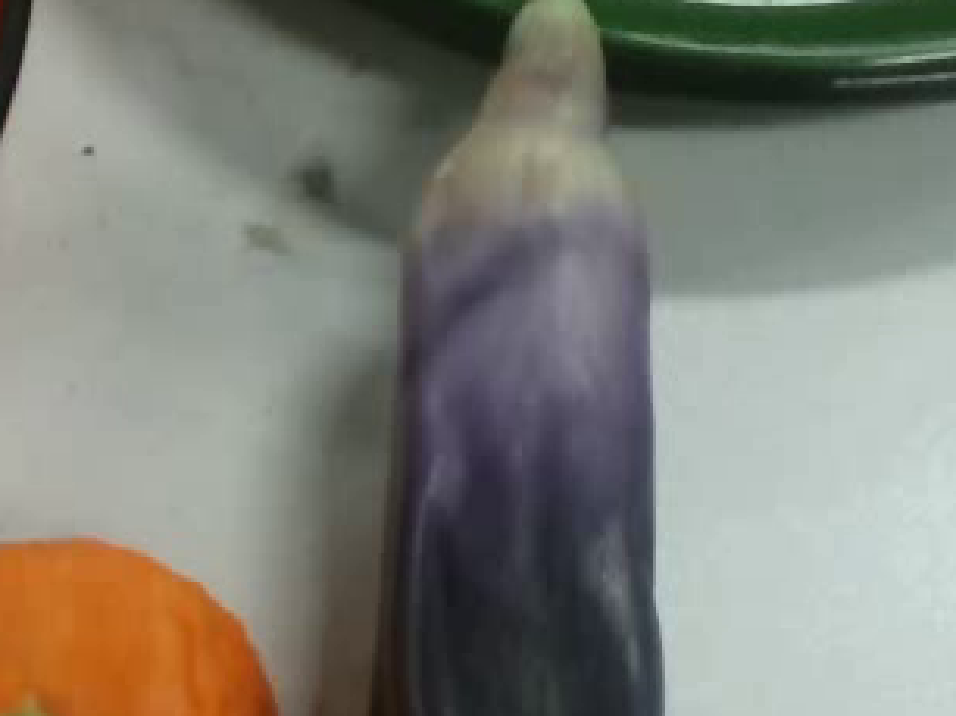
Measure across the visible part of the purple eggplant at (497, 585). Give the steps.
Real size ~ 2.5 cm
Opposite edges: (385, 593), (650, 575)
Size in pixels = sqrt((650 - 385)**2 + (593 - 575)**2) = 266 px
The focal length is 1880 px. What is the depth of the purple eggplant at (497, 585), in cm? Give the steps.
Distance from the camera = focal length * real size / size in pixels = 1880 * 2.5 / 266 = 17.7 cm
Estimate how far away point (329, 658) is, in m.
0.24
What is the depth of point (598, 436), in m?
0.18
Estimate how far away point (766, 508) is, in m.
0.24
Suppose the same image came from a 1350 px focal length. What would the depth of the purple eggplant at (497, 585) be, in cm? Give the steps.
Distance from the camera = focal length * real size / size in pixels = 1350 * 2.5 / 266 = 12.7 cm
